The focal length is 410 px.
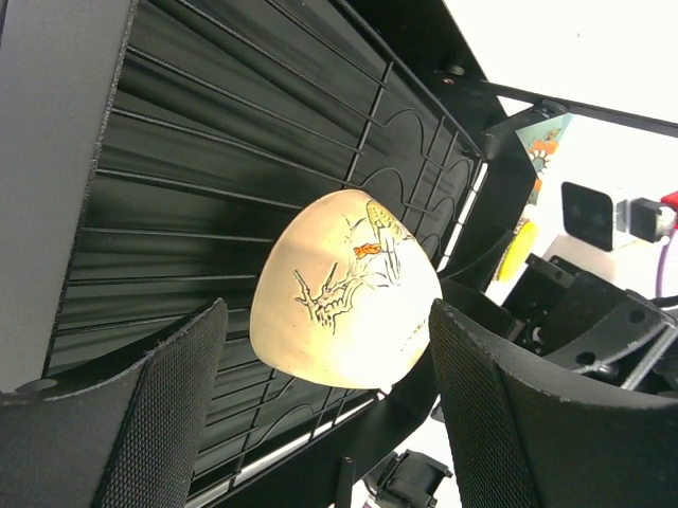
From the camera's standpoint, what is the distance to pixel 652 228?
233mm

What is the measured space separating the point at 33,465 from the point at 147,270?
0.407 ft

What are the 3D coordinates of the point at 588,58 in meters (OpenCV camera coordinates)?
(0.082, -0.067, 0.138)

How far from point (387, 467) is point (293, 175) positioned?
0.499 meters

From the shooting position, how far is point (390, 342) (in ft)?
0.563

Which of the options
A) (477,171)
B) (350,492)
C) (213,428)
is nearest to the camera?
(213,428)

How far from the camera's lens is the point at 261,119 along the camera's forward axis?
0.186 m

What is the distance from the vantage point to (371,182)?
261 millimetres

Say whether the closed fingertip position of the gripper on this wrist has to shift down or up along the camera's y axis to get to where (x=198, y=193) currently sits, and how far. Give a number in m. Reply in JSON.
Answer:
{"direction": "up", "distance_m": 0.052}

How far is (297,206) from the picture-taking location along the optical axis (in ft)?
0.757

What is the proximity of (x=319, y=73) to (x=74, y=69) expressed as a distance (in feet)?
0.450

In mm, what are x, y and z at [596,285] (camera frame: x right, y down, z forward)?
(147, 16, 240)

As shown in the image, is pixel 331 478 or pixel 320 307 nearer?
pixel 320 307

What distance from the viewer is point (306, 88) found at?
197 millimetres

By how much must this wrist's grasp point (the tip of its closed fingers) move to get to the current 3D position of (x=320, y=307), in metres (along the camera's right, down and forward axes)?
(-0.002, -0.005, 0.014)

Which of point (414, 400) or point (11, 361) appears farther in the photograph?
point (414, 400)

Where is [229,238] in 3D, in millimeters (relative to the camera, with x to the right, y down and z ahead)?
(-57, -9, 200)

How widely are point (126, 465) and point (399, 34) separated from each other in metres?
0.179

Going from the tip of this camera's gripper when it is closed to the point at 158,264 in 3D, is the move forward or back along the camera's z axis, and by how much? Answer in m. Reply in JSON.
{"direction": "forward", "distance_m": 0.029}

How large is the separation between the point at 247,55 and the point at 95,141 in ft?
0.372

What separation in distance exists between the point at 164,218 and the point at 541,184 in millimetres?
601

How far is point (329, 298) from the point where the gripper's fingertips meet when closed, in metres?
0.016

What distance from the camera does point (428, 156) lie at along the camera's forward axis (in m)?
0.298

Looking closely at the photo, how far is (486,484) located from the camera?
0.284 feet

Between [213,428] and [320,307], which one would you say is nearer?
[320,307]

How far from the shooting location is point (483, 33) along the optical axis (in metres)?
0.149

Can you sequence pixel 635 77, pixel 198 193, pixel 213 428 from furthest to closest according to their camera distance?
pixel 213 428 > pixel 198 193 > pixel 635 77
